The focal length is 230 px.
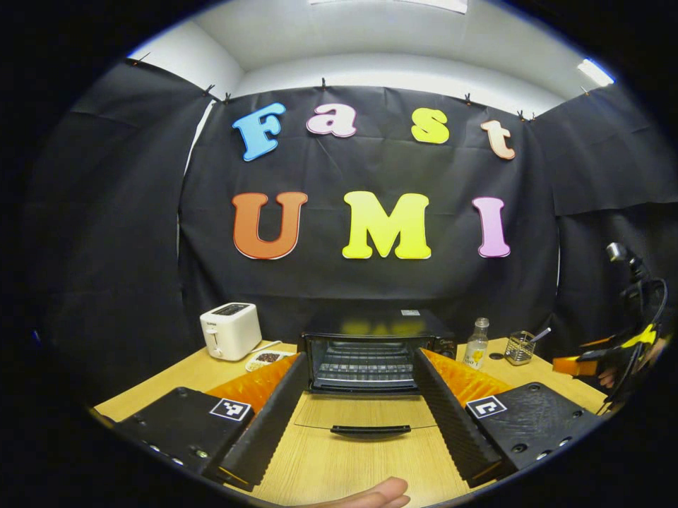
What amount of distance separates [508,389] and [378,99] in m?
1.274

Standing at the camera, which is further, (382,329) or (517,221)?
(517,221)

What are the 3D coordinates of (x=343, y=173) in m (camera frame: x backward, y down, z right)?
(-0.897, -0.388, 0.013)

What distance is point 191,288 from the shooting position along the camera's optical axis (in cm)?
85.3

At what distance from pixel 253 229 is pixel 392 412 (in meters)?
0.856

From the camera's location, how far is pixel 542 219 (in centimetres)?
79.0

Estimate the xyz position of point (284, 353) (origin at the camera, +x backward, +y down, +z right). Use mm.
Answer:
(-660, 369, -185)

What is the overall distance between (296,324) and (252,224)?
0.499 metres

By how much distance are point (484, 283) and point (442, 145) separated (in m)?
0.761

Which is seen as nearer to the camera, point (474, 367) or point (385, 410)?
point (385, 410)

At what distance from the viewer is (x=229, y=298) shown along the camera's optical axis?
0.860 m

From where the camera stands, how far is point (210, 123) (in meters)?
0.847

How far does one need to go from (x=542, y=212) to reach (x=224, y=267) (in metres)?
1.556

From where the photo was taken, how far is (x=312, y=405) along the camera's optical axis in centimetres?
40.4

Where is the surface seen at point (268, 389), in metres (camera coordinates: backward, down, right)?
(-0.092, 0.078, -0.038)

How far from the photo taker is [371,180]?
894 mm

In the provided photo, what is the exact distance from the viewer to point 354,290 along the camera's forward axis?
0.877 metres

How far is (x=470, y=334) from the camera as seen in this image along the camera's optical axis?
2.717 feet

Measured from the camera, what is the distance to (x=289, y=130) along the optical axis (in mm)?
888

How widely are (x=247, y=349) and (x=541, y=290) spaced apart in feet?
4.384

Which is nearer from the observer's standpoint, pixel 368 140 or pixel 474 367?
pixel 474 367

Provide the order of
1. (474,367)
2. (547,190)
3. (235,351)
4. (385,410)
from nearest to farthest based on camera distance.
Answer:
1. (385,410)
2. (474,367)
3. (235,351)
4. (547,190)

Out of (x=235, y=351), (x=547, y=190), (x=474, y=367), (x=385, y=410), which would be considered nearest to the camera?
(x=385, y=410)
